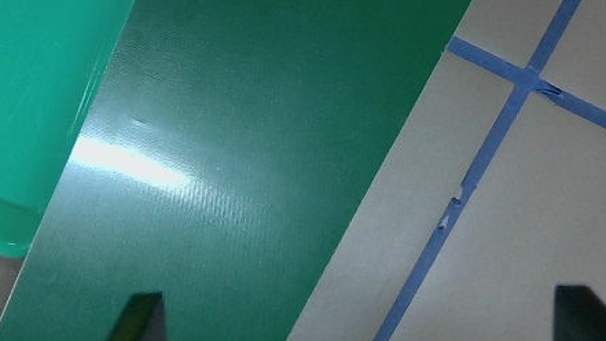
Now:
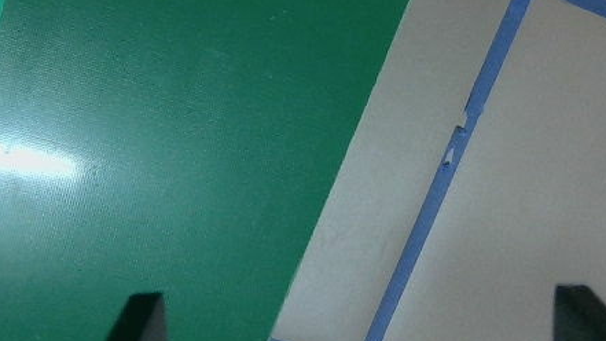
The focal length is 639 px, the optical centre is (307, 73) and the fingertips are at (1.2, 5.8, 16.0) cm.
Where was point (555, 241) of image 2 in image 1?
[531, 304]
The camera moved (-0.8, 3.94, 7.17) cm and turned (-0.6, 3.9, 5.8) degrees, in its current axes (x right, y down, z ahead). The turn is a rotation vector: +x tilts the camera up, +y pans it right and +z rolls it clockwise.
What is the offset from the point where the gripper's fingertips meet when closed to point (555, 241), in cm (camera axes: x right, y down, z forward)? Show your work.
In image 1: (531, 304)
Lens distortion: small
Without the rotation = (531, 304) rotated by (0.6, -3.9, -5.8) degrees = (504, 270)
Disparity in x = 504 - 555 = -51 px
Pixels from centre = 504 - 307 = 197 px
Depth = (focal length · move right - pixels from centre · move ahead) / disparity = (639 · (-0.8) - 197 · 7.17) / (-51) = (-511.2 - 1412.49) / (-51) = -1923.69 / (-51) = 37.7 cm
Right of the camera = (x - centre x) · depth / focal length = (555 - 307) · 37.7 / 639 = 14.6 cm
Down from the camera = (y - centre y) · depth / focal length = (241 - 73) · 37.7 / 639 = 9.9 cm
From the fingertips = (right, down, depth) - fingertips = (14.6, 9.9, 37.7) - (1.2, 5.8, 16.0) = (13.4, 4.1, 21.7) cm
Between the fingers? no
